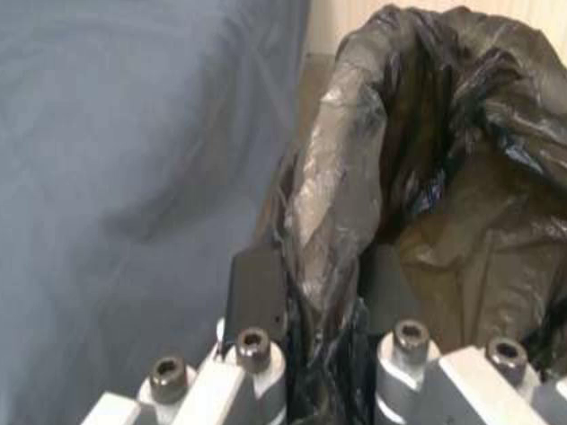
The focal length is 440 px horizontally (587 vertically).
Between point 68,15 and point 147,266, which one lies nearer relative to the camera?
point 147,266

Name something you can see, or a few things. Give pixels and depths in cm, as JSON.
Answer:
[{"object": "dark liner bag", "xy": [415, 168], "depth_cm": 19.2}]

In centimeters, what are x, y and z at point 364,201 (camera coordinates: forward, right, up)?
(12.4, 2.2, 0.2)

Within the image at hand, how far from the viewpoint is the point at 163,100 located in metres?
0.43

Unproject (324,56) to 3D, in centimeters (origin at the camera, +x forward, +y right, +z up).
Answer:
(98.6, 9.0, 25.9)

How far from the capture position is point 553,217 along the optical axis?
187 mm

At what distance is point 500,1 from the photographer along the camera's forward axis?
79.8 centimetres

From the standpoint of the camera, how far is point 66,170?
0.36m

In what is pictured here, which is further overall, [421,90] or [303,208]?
[421,90]

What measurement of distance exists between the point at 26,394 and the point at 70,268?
0.08 metres

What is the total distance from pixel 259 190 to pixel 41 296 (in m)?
0.31

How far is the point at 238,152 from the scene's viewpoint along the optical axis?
0.52 meters

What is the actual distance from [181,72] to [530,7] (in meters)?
0.65

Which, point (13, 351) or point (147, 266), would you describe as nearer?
point (13, 351)

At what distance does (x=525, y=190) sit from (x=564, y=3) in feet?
2.40

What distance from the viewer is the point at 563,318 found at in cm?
18.0

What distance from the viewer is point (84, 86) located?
42.6 cm

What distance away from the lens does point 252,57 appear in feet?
1.77
